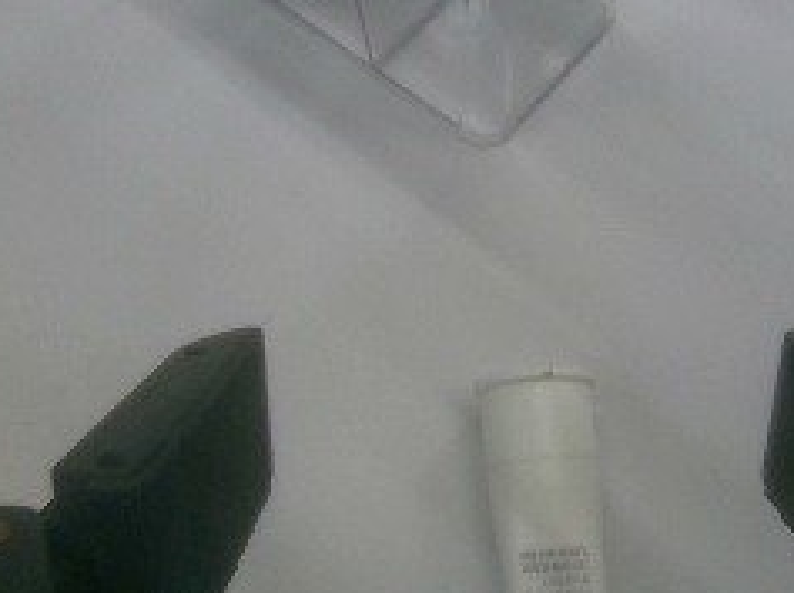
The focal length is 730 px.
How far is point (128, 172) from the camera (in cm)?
20.0
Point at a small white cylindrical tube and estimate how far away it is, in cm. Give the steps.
Location: (551, 541)
Edges: (500, 554), (600, 545)
Size in pixels = √((600 − 500)² + (554 − 545)²) = 100 px
Real size ≈ 1.9 cm
Distance from the camera = focal length × real size / size in pixels = 730 × 1.9 / 100 = 13.9 cm
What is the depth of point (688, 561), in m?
0.160
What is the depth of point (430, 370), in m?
0.177
